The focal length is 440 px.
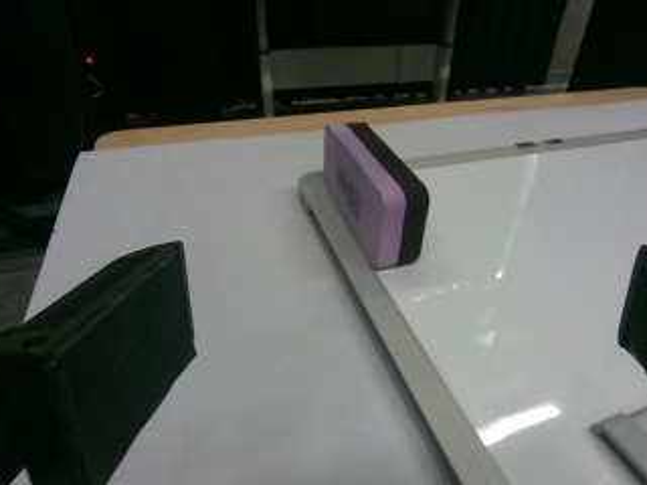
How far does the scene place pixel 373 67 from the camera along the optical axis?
5.745 ft

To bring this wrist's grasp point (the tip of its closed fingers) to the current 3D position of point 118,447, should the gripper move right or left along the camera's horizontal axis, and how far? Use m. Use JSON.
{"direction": "left", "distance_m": 0.052}

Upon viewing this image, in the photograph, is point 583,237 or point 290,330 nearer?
point 290,330

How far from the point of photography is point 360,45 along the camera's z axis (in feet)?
5.72

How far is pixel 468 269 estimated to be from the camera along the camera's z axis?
252 millimetres

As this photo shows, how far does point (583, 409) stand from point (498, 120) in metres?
0.36

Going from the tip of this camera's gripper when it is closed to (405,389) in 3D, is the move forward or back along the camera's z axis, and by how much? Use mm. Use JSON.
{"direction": "forward", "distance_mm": 88}

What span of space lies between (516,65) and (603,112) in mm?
2155

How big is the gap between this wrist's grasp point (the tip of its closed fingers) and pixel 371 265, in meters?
0.14

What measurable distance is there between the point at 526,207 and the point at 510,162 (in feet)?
0.24

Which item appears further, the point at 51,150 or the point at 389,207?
the point at 51,150

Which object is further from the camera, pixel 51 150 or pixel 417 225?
pixel 51 150

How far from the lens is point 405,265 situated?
0.26 metres

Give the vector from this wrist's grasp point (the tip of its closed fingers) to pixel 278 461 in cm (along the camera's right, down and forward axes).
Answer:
(-3.8, 8.1, 6.5)

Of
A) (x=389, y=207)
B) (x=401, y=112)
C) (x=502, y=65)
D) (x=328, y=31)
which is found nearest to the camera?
(x=389, y=207)

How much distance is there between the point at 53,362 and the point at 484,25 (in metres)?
2.52

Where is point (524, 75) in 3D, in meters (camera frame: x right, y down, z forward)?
(1.144, -0.949, 2.384)

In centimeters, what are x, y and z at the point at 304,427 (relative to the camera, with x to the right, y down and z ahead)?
(-0.8, 7.9, 18.7)

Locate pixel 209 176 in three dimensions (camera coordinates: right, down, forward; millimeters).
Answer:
(-91, -53, 361)

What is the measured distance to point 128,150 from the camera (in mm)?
399

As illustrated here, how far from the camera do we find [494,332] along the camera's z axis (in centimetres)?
21.5

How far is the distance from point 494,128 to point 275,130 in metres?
0.23

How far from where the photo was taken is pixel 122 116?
178.6 cm

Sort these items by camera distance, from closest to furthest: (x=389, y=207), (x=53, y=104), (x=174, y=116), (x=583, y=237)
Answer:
(x=389, y=207), (x=583, y=237), (x=53, y=104), (x=174, y=116)

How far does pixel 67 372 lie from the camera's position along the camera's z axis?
61 mm

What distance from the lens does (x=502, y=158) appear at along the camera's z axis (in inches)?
14.63

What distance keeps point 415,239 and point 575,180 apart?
191 mm
